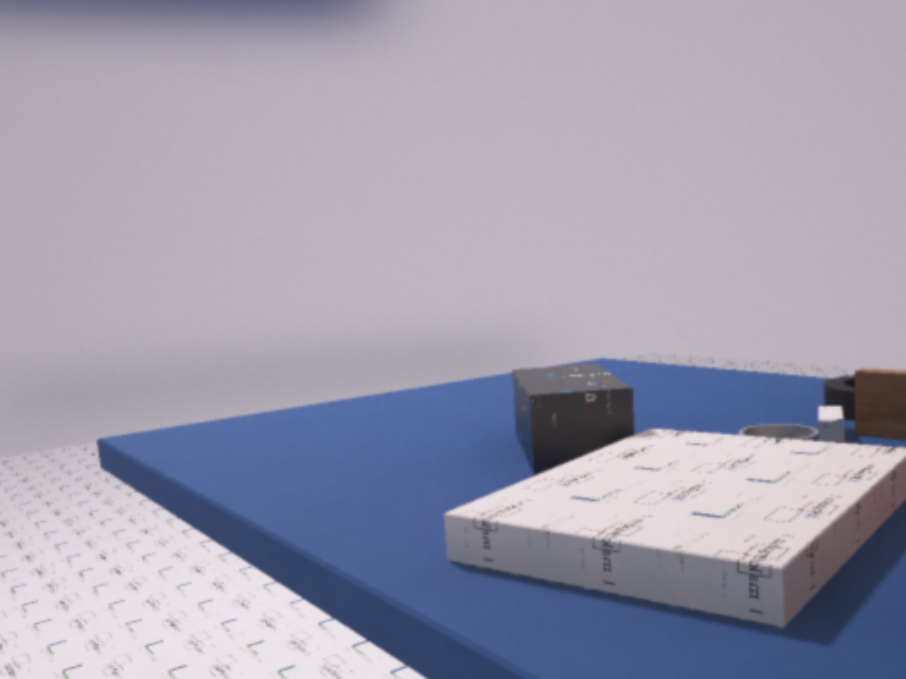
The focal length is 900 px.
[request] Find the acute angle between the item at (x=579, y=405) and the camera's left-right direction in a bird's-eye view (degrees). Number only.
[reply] 89
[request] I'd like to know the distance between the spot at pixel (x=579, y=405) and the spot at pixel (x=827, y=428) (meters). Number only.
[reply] 0.189
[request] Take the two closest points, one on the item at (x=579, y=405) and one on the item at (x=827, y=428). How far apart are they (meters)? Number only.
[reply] 0.142
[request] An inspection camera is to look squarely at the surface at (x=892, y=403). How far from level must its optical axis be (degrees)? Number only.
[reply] 0
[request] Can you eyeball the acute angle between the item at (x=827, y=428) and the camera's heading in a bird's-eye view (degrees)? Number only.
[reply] 22
